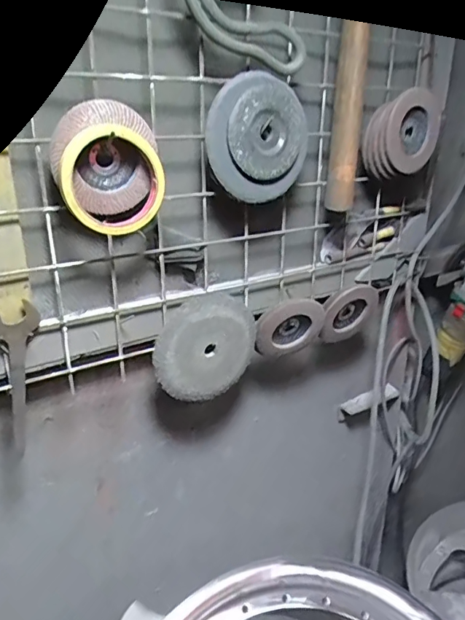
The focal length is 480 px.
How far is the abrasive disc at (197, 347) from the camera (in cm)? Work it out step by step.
Opposite edges: (204, 294), (204, 401)
Actual size: about 12.8 cm
Size in the image = 401 - 294 = 107 px
Depth = focal length * actual size / size in the image = 480 * 12.8 / 107 = 57.4 cm
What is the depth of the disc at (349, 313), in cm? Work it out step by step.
Opposite edges: (365, 284), (325, 343)
Actual size: about 10.1 cm
Size in the image = sqrt((365 - 325)^2 + (343 - 284)^2) = 71 px
Depth = focal length * actual size / size in the image = 480 * 10.1 / 71 = 68.3 cm
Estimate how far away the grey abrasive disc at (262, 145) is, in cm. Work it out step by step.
Opposite edges: (256, 70), (256, 204)
Actual size: about 14.3 cm
Size in the image = 204 - 70 = 134 px
Depth = focal length * actual size / size in the image = 480 * 14.3 / 134 = 51.2 cm
